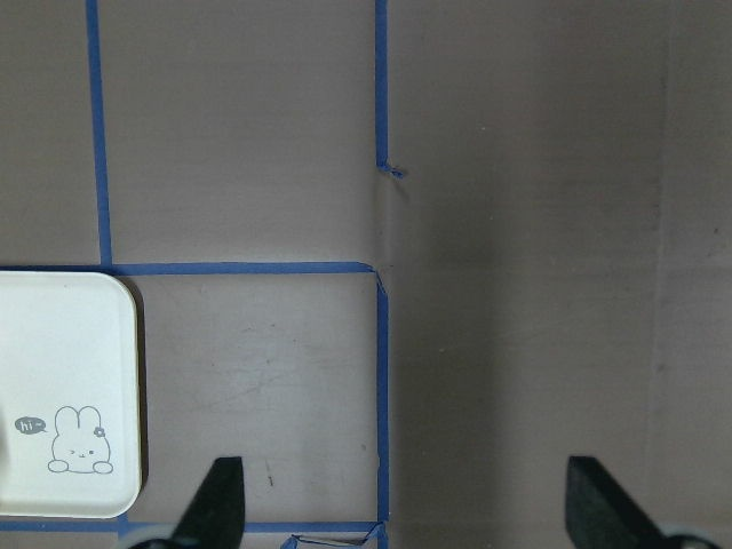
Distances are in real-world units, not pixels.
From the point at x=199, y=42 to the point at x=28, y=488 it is 17 inches.
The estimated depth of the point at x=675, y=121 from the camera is 18 inches.
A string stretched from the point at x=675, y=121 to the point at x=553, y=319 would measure 8 inches.
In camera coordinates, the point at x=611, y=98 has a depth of 17 inches.
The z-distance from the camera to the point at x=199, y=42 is 17 inches.
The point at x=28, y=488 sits 19 inches from the camera.
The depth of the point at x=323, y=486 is 19 inches.
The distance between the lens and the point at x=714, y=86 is 17 inches.
